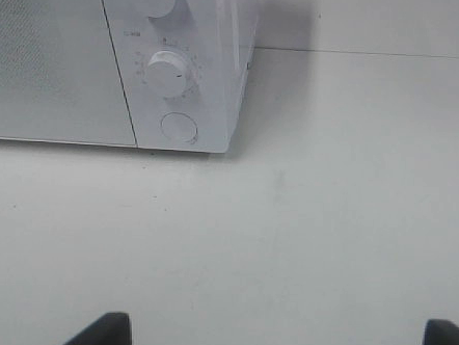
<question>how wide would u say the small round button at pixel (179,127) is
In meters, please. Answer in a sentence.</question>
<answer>The width across the small round button at pixel (179,127) works out to 0.034 m.</answer>
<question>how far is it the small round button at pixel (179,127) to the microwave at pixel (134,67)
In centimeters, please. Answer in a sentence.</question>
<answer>The 3D distance between the small round button at pixel (179,127) and the microwave at pixel (134,67) comes to 6.9 cm.</answer>
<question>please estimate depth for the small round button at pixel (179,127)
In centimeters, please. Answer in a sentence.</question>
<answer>The range from the camera to the small round button at pixel (179,127) is 49.4 cm.</answer>
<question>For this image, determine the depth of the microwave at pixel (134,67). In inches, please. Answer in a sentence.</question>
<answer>Looking through the camera, the microwave at pixel (134,67) is about 17.7 in away.</answer>
